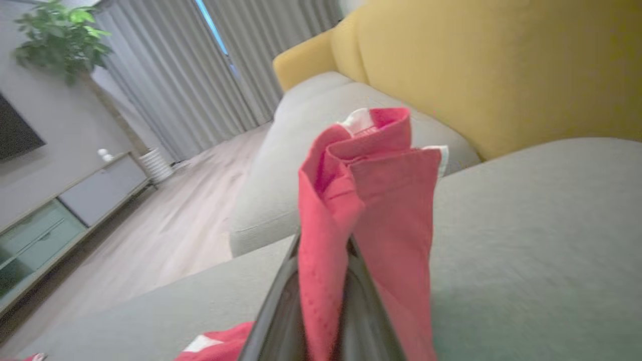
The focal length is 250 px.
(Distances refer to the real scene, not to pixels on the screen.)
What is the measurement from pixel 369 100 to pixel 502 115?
52.0 centimetres

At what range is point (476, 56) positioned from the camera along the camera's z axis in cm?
41.3

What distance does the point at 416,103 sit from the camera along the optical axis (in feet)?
2.413

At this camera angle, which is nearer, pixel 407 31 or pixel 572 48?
pixel 572 48

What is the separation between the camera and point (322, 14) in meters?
2.852

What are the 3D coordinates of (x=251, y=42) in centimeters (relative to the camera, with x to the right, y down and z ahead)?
(-85.4, -191.7, 295.8)

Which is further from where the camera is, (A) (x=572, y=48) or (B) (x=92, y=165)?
(B) (x=92, y=165)

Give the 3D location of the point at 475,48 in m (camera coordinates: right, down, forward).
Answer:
(0.260, -0.257, 0.409)

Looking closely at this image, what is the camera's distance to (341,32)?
1.568m

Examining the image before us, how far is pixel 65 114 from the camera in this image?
231.4 cm

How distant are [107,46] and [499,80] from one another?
3.411 metres

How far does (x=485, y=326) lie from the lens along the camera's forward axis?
176mm

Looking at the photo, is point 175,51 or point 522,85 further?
point 175,51

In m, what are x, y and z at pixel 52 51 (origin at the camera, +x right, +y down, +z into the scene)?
(-2.507, -1.393, 2.135)

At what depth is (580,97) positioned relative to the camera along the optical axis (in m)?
0.367

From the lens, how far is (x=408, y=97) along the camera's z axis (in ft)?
2.600

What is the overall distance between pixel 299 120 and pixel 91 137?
110.07 inches

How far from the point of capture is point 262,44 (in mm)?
2979

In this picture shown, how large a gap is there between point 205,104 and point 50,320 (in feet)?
9.144

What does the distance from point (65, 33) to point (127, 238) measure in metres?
2.039

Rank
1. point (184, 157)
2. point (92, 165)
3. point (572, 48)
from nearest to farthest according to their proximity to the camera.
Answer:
1. point (572, 48)
2. point (92, 165)
3. point (184, 157)

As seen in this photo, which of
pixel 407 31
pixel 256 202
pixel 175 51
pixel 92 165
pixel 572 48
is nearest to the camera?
pixel 572 48

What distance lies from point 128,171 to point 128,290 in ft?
5.583
